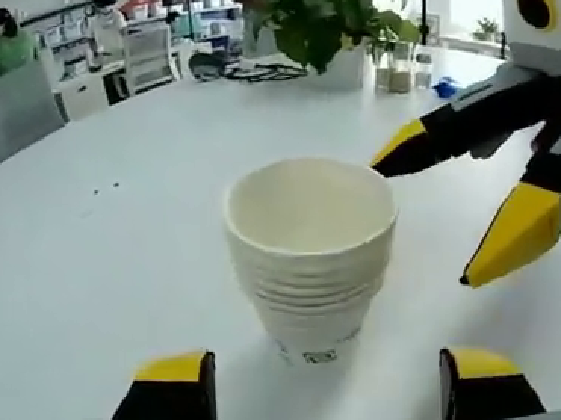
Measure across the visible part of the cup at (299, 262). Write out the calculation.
True size ≈ 6.1 cm
Endpoints: (233, 262), (387, 262)
Size in pixels = 387 − 233 = 154 px
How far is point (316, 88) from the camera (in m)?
0.74
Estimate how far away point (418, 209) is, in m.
0.32
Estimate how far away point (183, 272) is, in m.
0.25
